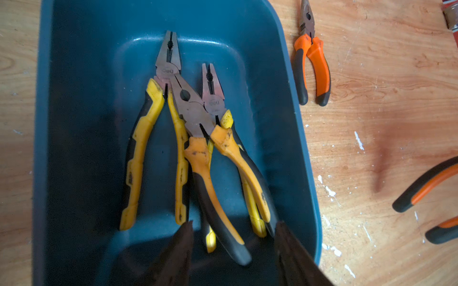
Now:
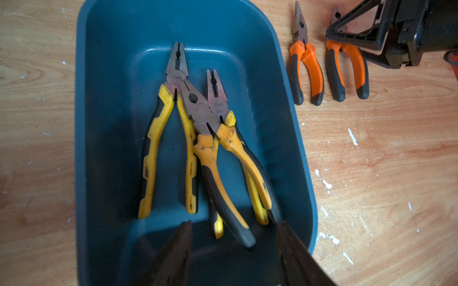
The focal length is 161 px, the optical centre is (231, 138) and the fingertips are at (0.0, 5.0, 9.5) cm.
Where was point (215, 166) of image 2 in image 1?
[208, 174]
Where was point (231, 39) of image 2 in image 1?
[231, 30]
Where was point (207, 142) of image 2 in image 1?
[200, 146]
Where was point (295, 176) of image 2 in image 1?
[297, 182]
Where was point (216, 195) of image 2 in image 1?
[208, 206]
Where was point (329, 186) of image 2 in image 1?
[332, 193]
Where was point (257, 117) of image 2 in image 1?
[257, 118]
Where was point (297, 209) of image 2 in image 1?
[298, 218]
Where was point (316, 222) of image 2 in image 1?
[320, 231]
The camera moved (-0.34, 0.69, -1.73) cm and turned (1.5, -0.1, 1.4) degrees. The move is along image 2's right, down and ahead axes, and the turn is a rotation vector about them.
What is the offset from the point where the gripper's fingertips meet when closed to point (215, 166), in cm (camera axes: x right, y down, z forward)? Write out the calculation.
Same point in image 1: (208, 174)
Lens distortion: small
With the camera's turn undone = (208, 174) rotated by (-1.5, 0.1, -1.4) degrees = (209, 179)
Shift in y = 179 - 166 = 13 px
Pixels from centre = 179 - 138 = 41 px
Depth = (focal length * move down - pixels from centre * move ahead) / shift = (161 * 0.69 - 41 * (-1.73)) / 13 = (111.09 - (-70.93)) / 13 = 182.02 / 13 = 14.0 cm
Right of the camera = (x - centre x) * depth / focal length = (215 - 231) * 14.0 / 161 = -1.4 cm
Down from the camera = (y - centre y) * depth / focal length = (166 - 138) * 14.0 / 161 = 2.4 cm
From the fingertips = (right, down, depth) - fingertips = (-1.4, 2.4, 14.0) - (0.0, 5.0, 9.5) = (-1.4, -2.6, 4.5) cm
Between the fingers? no
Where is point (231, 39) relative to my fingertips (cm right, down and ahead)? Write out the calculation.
Same point in image 1: (231, 30)
Lens distortion: small
With the camera's turn undone = (231, 30) rotated by (-1.5, 0.1, -1.4) degrees = (229, 36)
Shift in y = 36 - 39 = -3 px, too small to triangulate
Depth ≈ 19.1 cm
Right of the camera ≈ 0.1 cm
Down from the camera ≈ -11.1 cm
From the fingertips = (right, down, depth) - fingertips = (0.1, -11.1, 19.1) - (0.0, 5.0, 9.5) = (0.1, -16.1, 9.6) cm
Between the fingers? no
